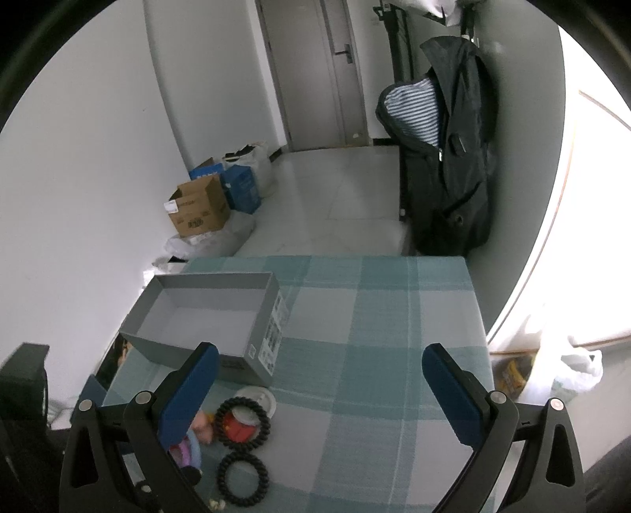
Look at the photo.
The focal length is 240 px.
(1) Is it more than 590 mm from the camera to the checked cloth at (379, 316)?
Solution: no
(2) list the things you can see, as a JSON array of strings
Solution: ["gripper fingers with blue pads", "checked tablecloth", "open grey box", "black coiled rings", "cardboard box", "blue box", "plastic bags", "dark hanging clothing", "door"]
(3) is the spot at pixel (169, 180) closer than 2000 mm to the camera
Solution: yes
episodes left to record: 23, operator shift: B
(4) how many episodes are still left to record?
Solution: 23 episodes
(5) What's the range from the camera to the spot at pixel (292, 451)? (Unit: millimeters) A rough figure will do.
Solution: 158 mm
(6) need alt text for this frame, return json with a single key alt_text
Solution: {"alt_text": "Gripper view of a checked tablecloth with an open grey box and two black coiled rings, with a hallway and door behind"}
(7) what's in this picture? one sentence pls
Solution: Two black gripper fingers with blue pads reach over a table with a checked cloth, an open grey box and some small items, with dark clothing hanging and boxes stacked in the hallway behind.
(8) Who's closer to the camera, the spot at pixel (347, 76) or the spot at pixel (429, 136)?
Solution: the spot at pixel (429, 136)
